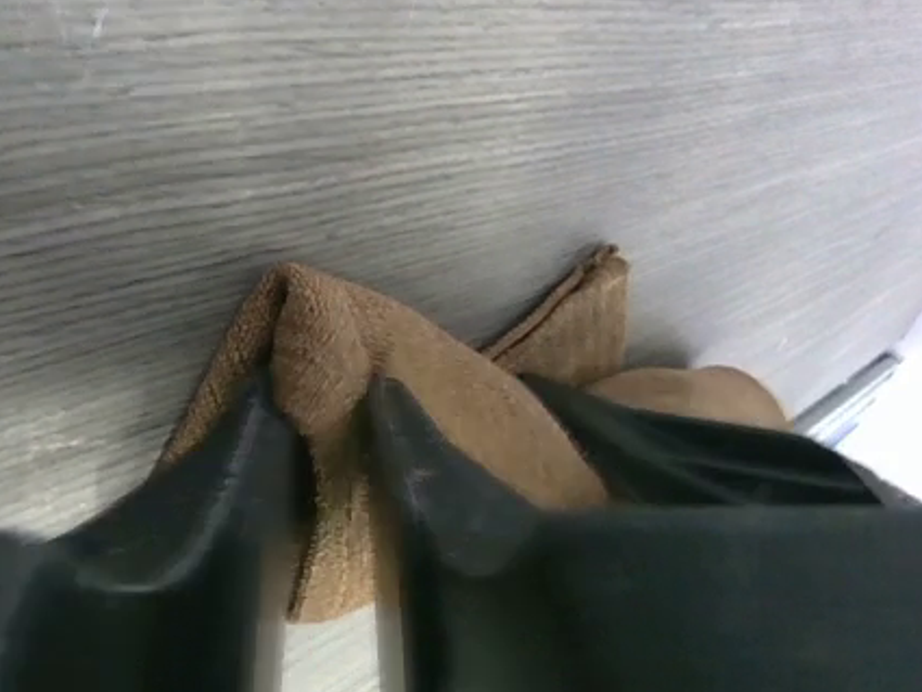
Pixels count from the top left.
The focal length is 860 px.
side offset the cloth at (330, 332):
right by 1 mm
